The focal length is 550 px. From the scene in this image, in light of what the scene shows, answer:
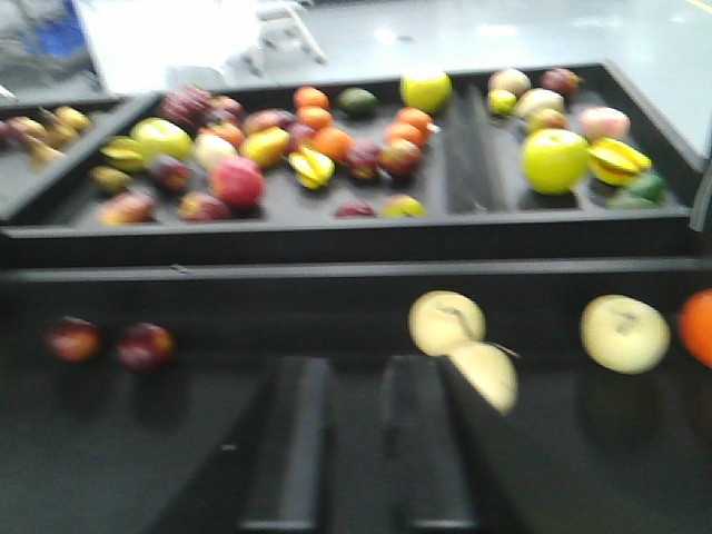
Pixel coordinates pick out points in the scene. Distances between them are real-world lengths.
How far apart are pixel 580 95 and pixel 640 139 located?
13.06 inches

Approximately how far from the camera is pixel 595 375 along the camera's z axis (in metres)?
0.616

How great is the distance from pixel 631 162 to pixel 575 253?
240mm

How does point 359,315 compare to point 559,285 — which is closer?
point 559,285

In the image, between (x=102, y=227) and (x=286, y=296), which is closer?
(x=286, y=296)

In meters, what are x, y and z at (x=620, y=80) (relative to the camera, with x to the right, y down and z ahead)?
(0.559, -0.353, 1.162)

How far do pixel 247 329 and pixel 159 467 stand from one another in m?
0.211

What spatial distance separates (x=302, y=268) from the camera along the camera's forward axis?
737mm

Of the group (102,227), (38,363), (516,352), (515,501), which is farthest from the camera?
(102,227)

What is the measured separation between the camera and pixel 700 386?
58.7cm

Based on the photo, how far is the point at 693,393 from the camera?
581 mm

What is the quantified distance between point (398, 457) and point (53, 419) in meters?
0.687

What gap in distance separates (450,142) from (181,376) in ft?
2.287

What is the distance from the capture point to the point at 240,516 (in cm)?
7.1

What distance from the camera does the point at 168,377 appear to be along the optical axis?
688 millimetres

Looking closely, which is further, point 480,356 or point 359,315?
point 359,315

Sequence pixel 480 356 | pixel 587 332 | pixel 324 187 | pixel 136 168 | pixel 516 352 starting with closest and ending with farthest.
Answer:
pixel 480 356, pixel 587 332, pixel 516 352, pixel 324 187, pixel 136 168

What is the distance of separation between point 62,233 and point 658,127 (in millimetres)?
989

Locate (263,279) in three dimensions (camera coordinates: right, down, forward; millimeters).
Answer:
(-120, 41, 734)

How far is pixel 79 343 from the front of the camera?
0.698 metres

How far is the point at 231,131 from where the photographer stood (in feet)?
3.887

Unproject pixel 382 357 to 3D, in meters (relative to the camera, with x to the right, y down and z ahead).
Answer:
(0.035, 0.134, 0.677)

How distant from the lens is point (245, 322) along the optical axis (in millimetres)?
761
